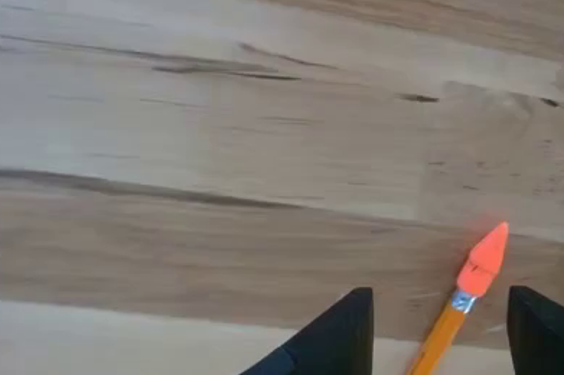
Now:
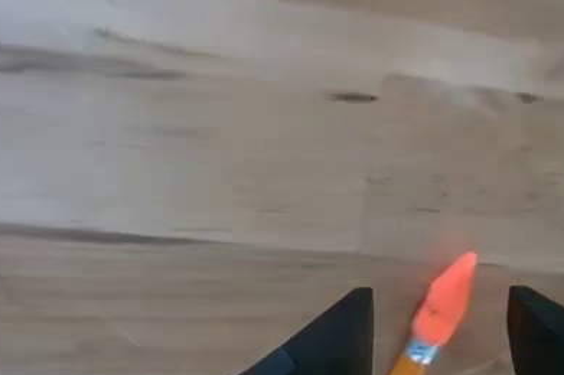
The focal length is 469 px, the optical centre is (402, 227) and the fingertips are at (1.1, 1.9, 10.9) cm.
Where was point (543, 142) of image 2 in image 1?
[561, 137]
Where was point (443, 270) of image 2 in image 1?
[483, 236]
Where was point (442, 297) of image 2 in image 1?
[481, 258]
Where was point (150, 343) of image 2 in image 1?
[247, 289]
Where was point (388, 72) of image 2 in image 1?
[447, 80]
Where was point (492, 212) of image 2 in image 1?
[522, 191]
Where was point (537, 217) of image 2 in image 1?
[557, 196]
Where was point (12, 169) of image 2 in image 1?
[167, 145]
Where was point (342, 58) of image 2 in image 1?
[414, 69]
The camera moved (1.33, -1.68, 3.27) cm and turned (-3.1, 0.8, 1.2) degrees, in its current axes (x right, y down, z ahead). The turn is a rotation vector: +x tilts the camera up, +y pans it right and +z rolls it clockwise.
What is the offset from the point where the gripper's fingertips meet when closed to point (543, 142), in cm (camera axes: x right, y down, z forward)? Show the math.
In image 1: (561, 137)
Lens distortion: small
With the camera's turn undone = (561, 137) rotated by (3.1, -0.8, -1.2) degrees = (553, 108)
Shift in y = 108 − 142 = -34 px
Pixels from centre = 108 − 227 = -119 px
Depth = (focal length × move down − pixels from centre × move ahead) ÷ shift = (469 × (-1.68) − (-119) × 3.27) ÷ (-34) = (-787.92 − (-389.13)) ÷ (-34) = -398.79 ÷ (-34) = 11.7 cm
Right of the camera = (x − centre x) × depth ÷ focal length = (543 − 402) × 11.7 ÷ 469 = 3.5 cm
Down from the camera = (y − centre y) × depth ÷ focal length = (142 − 227) × 11.7 ÷ 469 = -2.1 cm
From the fingertips = (right, down, depth) − fingertips = (3.5, -2.1, 11.7) − (1.1, 1.9, 10.9) = (2.4, -4.0, 0.8) cm
Is that point where the fingertips would close? no
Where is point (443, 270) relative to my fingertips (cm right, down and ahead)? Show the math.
In image 1: (483, 236)
Lens distortion: small
With the camera's turn undone = (483, 236) rotated by (3.1, -0.8, -1.2) degrees = (476, 209)
Shift in y = 209 − 270 = -61 px
Pixels from centre = 209 − 227 = -18 px
Depth = (focal length × move down − pixels from centre × move ahead) ÷ shift = (469 × (-1.68) − (-18) × 3.27) ÷ (-61) = (-787.92 − (-58.86)) ÷ (-61) = -729.06 ÷ (-61) = 12.0 cm
Right of the camera = (x − centre x) × depth ÷ focal length = (443 − 402) × 12.0 ÷ 469 = 1.0 cm
Down from the camera = (y − centre y) × depth ÷ focal length = (270 − 227) × 12.0 ÷ 469 = 1.1 cm
From the fingertips = (right, down, depth) − fingertips = (1.0, 1.1, 12.0) − (1.1, 1.9, 10.9) = (-0.1, -0.8, 1.1) cm
Is that point where the fingertips would close? maybe
